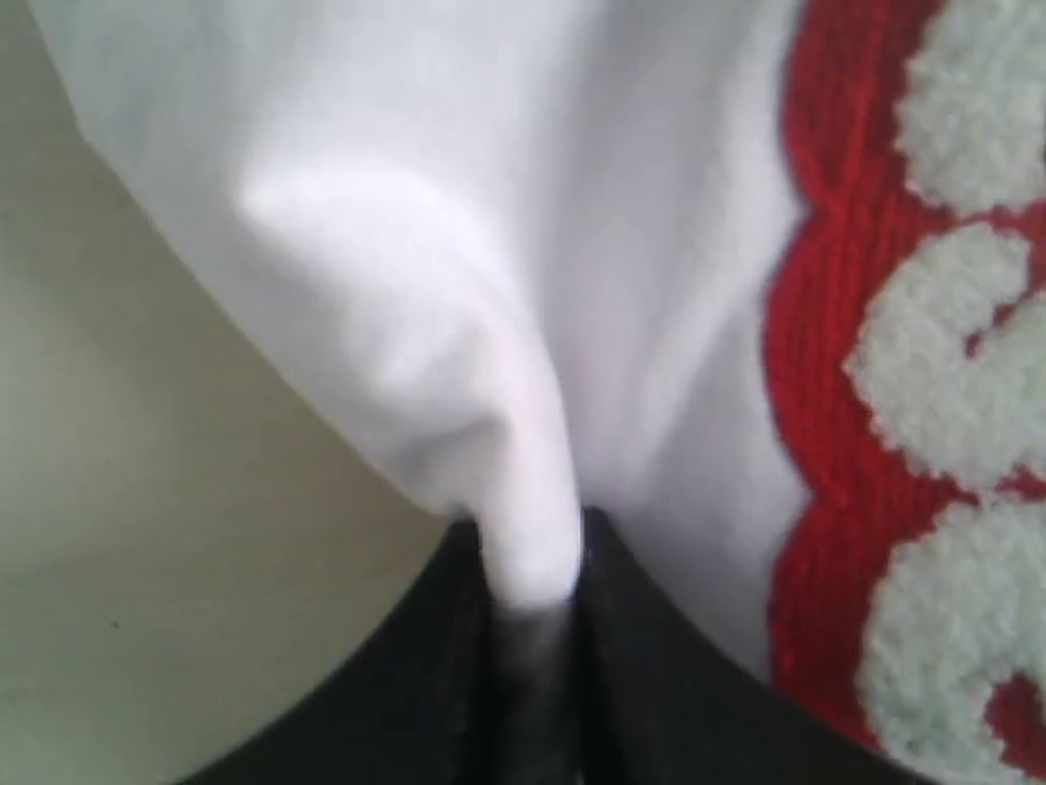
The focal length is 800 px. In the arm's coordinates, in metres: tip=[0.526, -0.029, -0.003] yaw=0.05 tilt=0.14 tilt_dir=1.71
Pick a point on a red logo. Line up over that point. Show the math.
Red logo: at (826, 411)
Spot straight below the gripper: (530, 570)
Error right in the image ≈ 0.041 m
Error up in the image ≈ 0.025 m
Image right, in the arm's axes = (cos(yaw), sin(yaw)) = (cos(0.05), sin(0.05)) = (0.999, 0.050)
Image up, in the arm's axes = (-sin(yaw), cos(yaw)) = (-0.050, 0.999)
Move = error right × image right + error up × image up = 0.041 × (0.999, 0.050) + 0.025 × (-0.050, 0.999) = (0.040, 0.027) m
Target = tip + move = (0.526, -0.029) + (0.040, 0.027) = (0.566, -0.002) m
Length of the move = √(0.040² + 0.027²) = 0.048 m
Lined up to begin with (within 0.02 m)? 0.048 ≥ 0.02, so no
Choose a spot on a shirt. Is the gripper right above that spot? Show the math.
Shirt: at (531, 524)
Spot straight below the gripper: (530, 570)
Error right in the image ≈ 0.000 m
Error up in the image ≈ 0.014 m
Image right, in the arm's axes = (cos(yaw), sin(yaw)) = (cos(0.05), sin(0.05)) = (0.999, 0.050)
Image up, in the arm's axes = (-sin(yaw), cos(yaw)) = (-0.050, 0.999)
Move = error right × image right + error up × image up = 0.000 × (0.999, 0.050) + 0.014 × (-0.050, 0.999) = (-0.001, 0.014) m
Target = tip + move = (0.526, -0.029) + (-0.001, 0.014) = (0.525, -0.015) m
Length of the move = √((-0.001)² + 0.014²) = 0.014 m
Lined up (within 0.02 m)? 0.014 < 0.02, so yes
